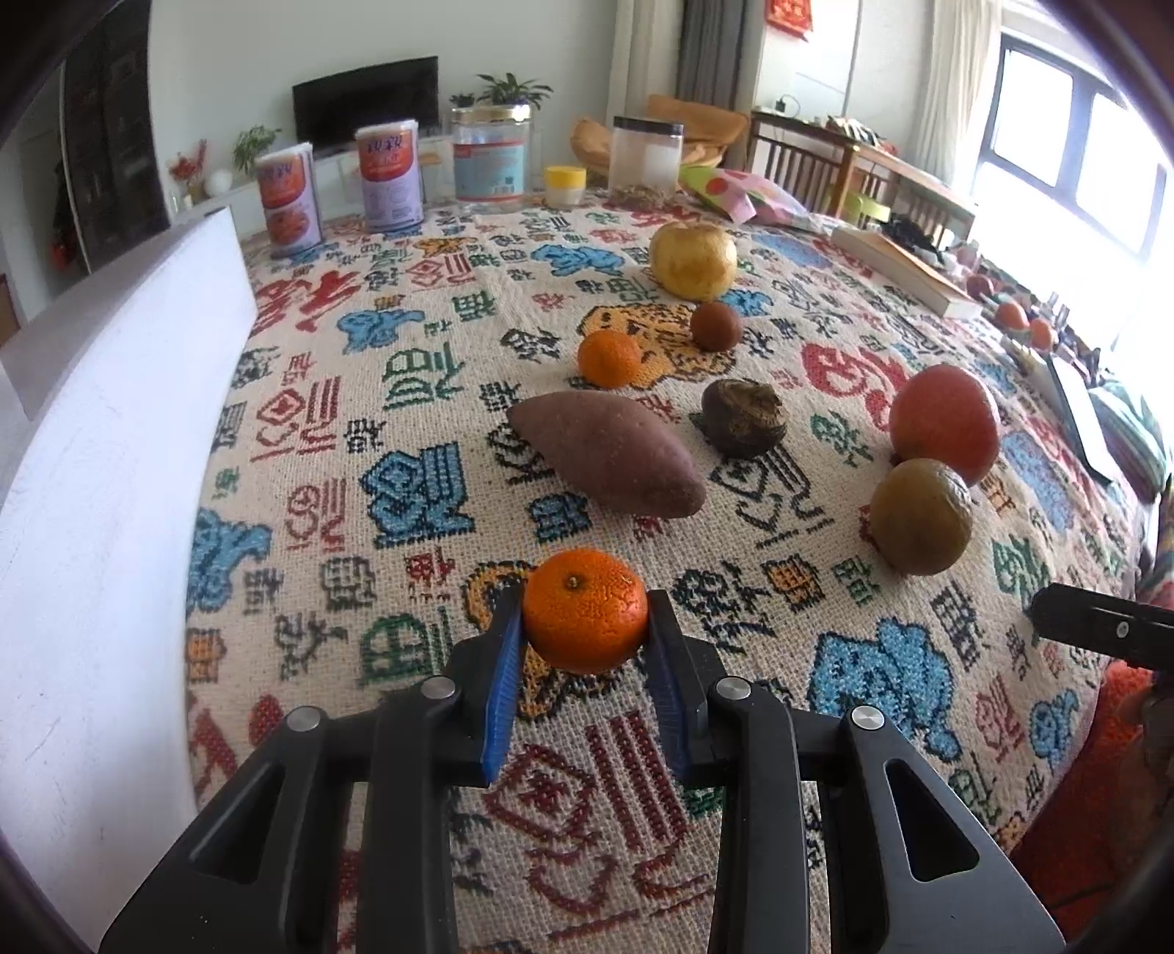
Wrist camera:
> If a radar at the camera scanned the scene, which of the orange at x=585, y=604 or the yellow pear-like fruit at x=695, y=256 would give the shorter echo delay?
The orange.
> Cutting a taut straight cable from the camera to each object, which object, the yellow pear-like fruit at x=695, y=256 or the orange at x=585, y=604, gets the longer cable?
The yellow pear-like fruit.
